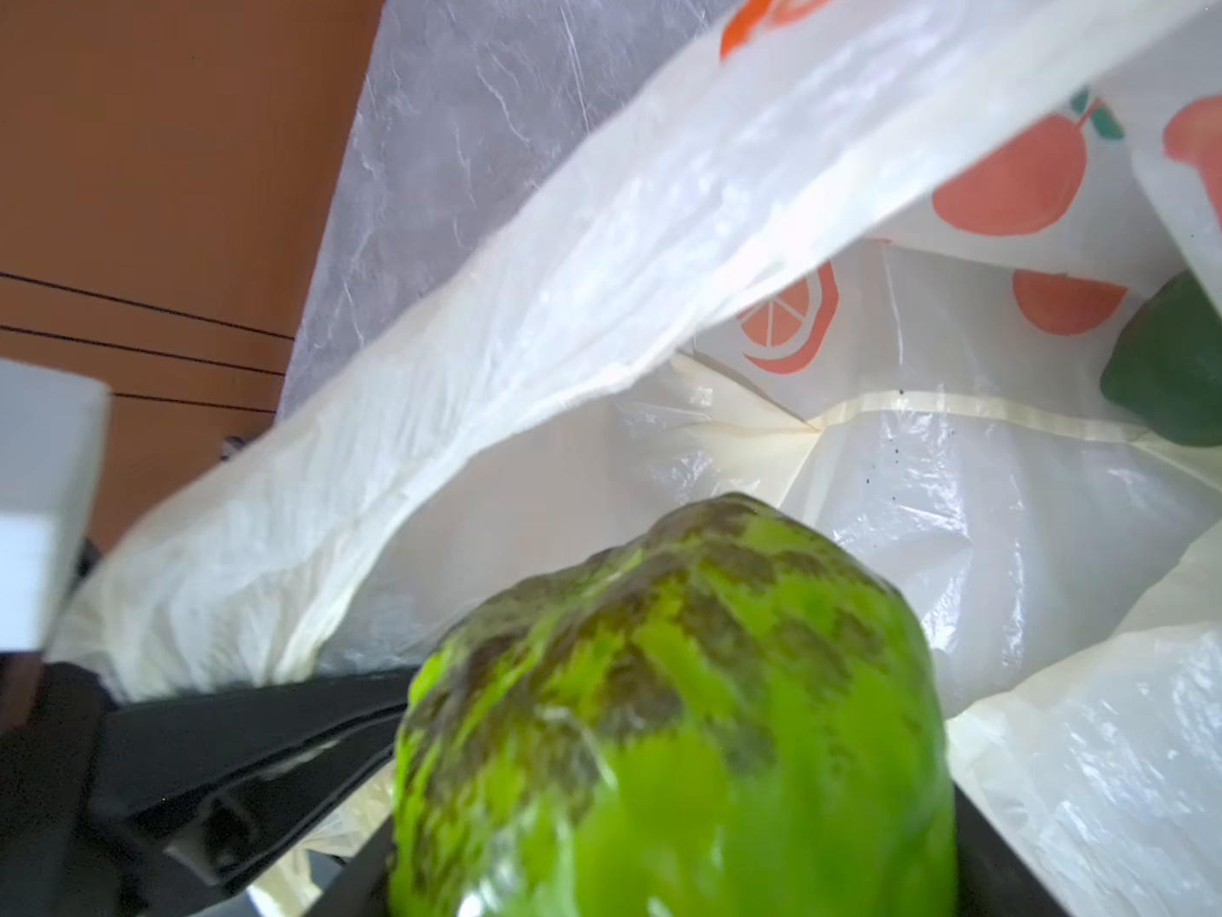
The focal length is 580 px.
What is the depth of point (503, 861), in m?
0.06
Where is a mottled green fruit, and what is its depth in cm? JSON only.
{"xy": [571, 781], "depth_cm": 5.6}
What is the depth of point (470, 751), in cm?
6.3
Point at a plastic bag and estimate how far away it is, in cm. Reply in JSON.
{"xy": [836, 113], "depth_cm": 7.0}
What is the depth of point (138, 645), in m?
0.13
